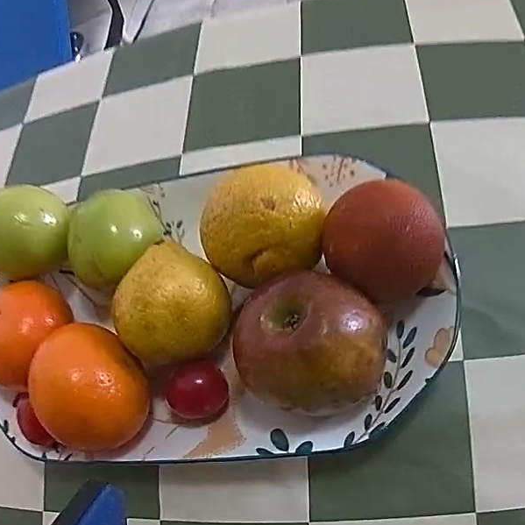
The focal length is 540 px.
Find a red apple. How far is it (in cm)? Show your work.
Position in the image: (307, 337)
Edge pixels: (235, 326), (384, 358)
Span in pixels = √((384 - 235)² + (358 - 326)²) = 152 px
Actual span ≈ 6.2 cm
Distance = focal length · actual span / span in pixels = 540 · 6.2 / 152 = 22.0 cm
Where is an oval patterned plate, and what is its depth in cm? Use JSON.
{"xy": [253, 429], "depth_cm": 24.6}
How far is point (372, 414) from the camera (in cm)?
23.5
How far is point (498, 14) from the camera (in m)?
0.327
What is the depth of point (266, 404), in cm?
22.9
